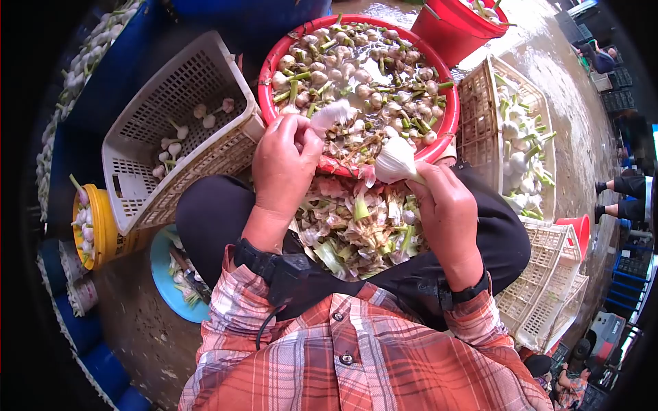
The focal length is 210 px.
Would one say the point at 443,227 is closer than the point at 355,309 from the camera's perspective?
Yes

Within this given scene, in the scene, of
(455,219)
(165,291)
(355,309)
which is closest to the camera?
(455,219)

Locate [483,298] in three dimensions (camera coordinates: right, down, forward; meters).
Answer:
(0.180, 0.119, 0.217)

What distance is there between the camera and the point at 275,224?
226 mm

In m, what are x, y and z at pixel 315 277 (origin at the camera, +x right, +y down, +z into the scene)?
(-0.058, 0.127, 0.369)

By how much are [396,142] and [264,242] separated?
19.5 cm

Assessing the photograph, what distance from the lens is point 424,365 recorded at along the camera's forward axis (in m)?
0.151

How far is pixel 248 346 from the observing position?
20.5 cm

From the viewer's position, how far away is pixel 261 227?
223 millimetres

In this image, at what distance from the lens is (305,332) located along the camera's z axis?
0.760 feet

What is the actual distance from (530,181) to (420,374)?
60.7 centimetres

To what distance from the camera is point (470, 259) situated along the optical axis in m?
0.223

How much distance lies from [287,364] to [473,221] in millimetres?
263

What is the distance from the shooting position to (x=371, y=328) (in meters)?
0.227

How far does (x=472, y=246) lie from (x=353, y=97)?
19.46 inches

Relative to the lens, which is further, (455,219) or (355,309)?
(355,309)

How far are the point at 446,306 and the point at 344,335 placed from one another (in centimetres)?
14.2

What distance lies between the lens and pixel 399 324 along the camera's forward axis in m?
0.222

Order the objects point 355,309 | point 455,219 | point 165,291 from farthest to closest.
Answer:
point 165,291 → point 355,309 → point 455,219

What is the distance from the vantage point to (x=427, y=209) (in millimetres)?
250

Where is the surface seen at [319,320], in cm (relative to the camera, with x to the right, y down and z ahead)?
(-3.8, 15.7, 26.5)

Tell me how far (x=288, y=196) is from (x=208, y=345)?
21.8cm
